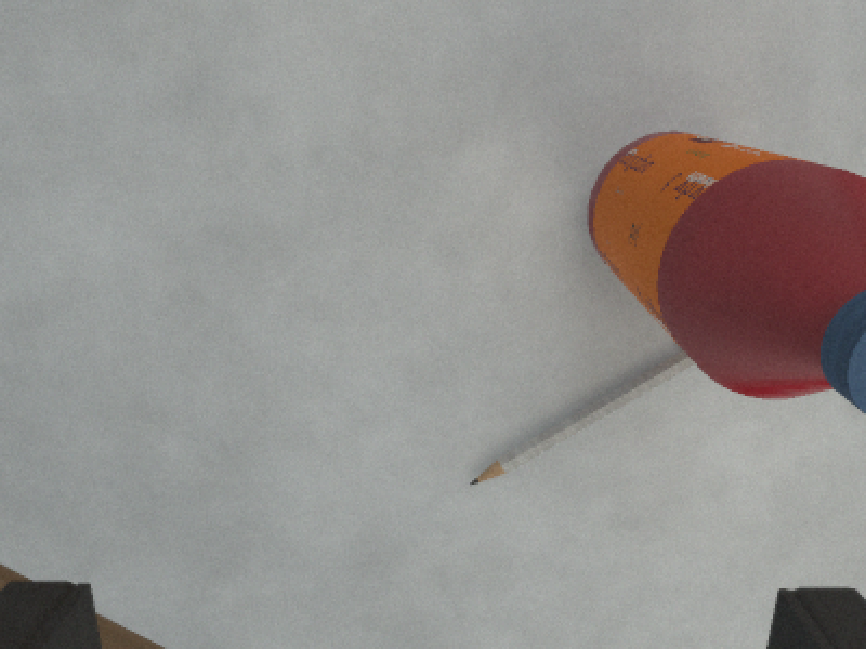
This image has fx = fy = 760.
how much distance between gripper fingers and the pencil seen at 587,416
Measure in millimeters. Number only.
297
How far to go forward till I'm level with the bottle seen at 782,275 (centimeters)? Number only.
11.3
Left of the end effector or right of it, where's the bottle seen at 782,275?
right
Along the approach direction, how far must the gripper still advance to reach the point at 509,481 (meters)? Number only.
0.286
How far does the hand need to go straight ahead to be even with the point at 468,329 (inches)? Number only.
11.1
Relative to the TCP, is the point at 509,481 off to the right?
Yes.
